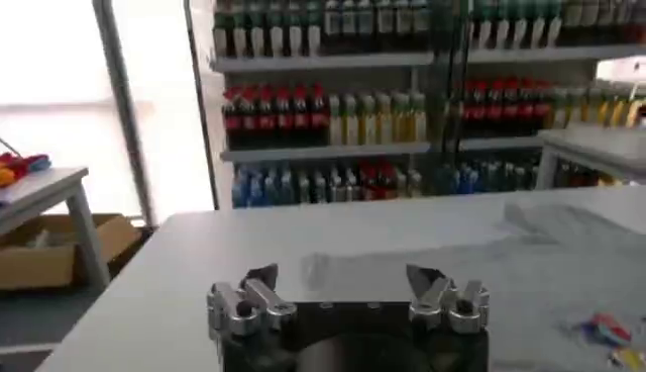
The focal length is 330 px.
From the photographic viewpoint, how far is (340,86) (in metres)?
1.659

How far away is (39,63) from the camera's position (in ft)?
5.956

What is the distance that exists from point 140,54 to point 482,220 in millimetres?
1956

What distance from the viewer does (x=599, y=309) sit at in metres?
0.374

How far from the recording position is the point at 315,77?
1.626 metres

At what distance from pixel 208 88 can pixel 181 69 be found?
335 mm

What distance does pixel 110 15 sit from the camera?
5.682 ft

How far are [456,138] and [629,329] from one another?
102.1 centimetres

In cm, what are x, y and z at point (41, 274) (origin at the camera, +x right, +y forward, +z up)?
(-139.0, 162.8, -41.3)

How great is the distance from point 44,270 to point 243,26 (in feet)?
4.976

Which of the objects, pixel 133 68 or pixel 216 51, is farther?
pixel 133 68

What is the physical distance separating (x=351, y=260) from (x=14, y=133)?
7.846ft

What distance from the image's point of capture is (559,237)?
1.730ft

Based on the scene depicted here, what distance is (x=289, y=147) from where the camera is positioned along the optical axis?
1387 mm

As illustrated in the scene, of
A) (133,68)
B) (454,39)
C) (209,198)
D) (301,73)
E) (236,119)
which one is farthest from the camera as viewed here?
(209,198)

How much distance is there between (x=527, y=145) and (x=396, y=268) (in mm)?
1305

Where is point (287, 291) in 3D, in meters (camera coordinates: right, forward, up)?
(-0.047, 0.424, -0.129)

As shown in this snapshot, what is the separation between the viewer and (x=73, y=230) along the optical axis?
2007mm

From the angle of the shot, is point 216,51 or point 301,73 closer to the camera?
point 216,51

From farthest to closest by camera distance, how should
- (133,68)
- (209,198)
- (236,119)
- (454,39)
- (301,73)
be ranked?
(209,198)
(133,68)
(301,73)
(236,119)
(454,39)

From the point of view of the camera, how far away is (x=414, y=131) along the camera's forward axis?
4.661 feet

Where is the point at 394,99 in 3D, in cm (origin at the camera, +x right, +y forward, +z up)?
(30.0, 142.4, 38.8)

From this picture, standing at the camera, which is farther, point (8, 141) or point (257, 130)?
point (8, 141)
